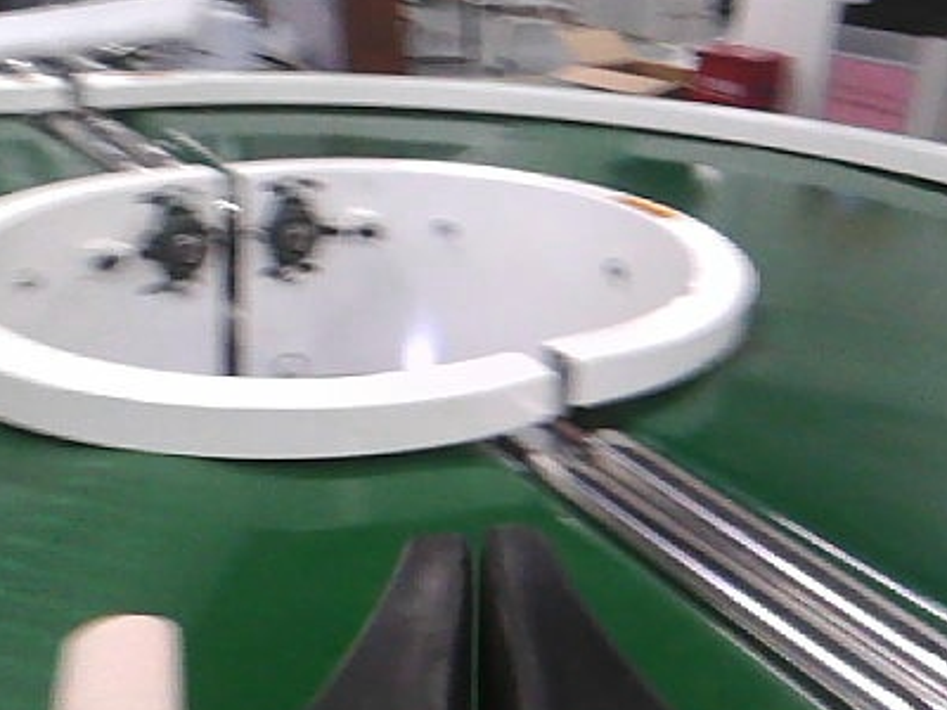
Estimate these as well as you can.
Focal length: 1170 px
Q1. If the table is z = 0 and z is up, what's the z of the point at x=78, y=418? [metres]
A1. 0.020 metres

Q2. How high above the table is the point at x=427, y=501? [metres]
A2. 0.000 metres

